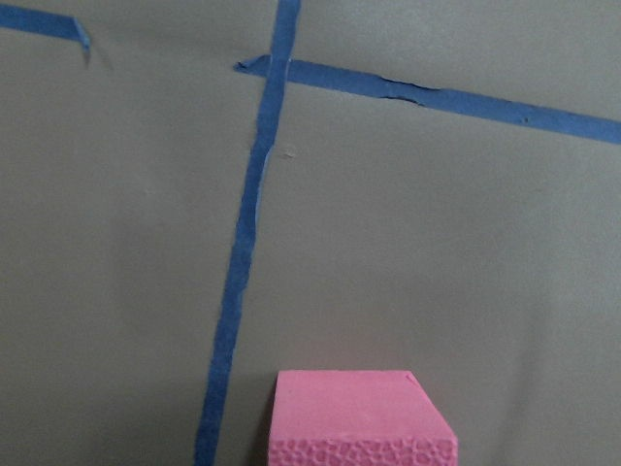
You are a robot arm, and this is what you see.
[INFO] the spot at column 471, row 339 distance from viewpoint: 8 inches.
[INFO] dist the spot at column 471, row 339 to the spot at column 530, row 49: 5 inches.
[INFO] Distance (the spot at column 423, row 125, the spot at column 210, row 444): 7 inches.
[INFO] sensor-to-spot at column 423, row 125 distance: 8 inches.
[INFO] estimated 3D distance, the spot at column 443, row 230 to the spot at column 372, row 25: 4 inches.
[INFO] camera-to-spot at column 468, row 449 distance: 8 inches.
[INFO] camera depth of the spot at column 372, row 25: 8 inches.
